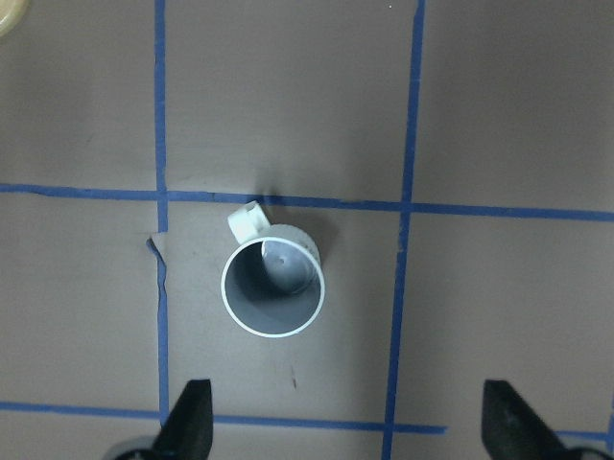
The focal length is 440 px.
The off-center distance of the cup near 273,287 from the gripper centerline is five centimetres to the left.
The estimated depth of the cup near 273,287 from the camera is forty-five centimetres.
